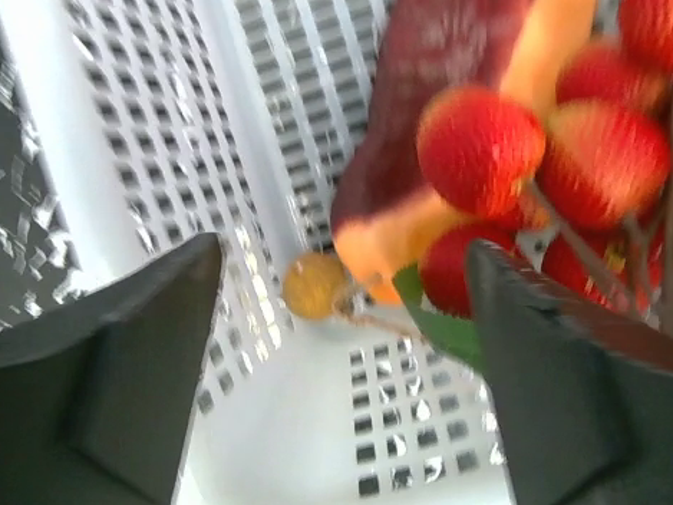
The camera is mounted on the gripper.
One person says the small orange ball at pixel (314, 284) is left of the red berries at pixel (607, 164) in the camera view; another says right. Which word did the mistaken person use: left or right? right
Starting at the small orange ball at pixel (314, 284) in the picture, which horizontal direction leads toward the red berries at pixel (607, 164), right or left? right
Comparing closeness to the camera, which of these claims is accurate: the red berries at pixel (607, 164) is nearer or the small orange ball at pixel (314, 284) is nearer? the red berries is nearer
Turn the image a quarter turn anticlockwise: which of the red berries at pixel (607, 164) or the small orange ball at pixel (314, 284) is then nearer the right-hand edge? the small orange ball
